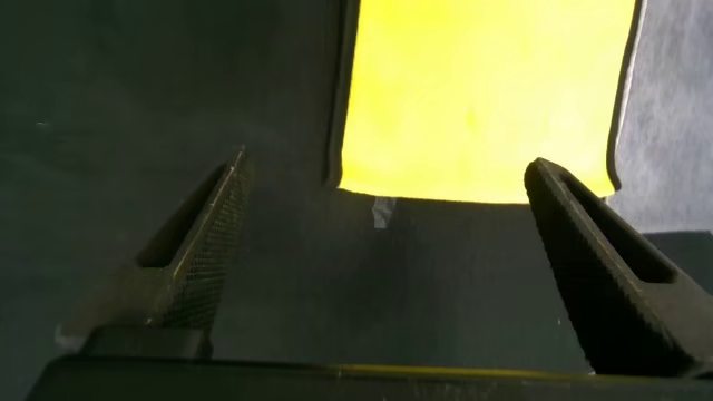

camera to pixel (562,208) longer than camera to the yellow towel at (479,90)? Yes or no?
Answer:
No.
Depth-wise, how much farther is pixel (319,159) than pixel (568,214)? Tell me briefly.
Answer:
Around 14.4cm deeper.
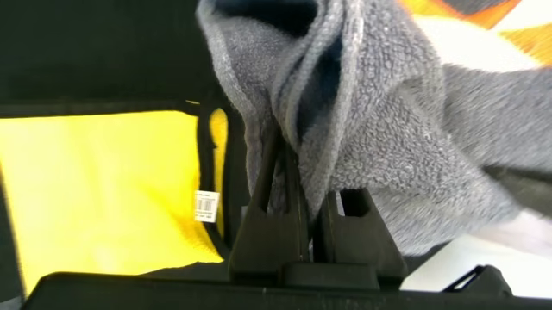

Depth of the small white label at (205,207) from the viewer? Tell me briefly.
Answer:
Roughly 21.9cm.
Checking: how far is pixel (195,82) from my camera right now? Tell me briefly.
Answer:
Estimated at 25.7cm.
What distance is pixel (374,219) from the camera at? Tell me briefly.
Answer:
8.6cm from the camera.
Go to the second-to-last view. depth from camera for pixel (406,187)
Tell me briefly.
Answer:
25.9cm from the camera.
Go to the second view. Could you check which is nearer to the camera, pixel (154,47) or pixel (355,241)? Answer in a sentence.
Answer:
Pretty sure it's pixel (355,241).
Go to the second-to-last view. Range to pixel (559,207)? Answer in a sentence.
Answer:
It's about 9.6cm away.
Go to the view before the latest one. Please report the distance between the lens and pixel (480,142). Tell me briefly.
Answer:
About 28.2cm from the camera.
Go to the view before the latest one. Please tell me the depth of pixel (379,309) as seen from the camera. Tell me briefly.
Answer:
About 27.7cm from the camera.
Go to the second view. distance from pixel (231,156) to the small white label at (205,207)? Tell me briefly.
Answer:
About 5.0cm, straight-line.
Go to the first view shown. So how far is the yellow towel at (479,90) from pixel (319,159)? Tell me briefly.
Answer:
Close to 13.8cm.
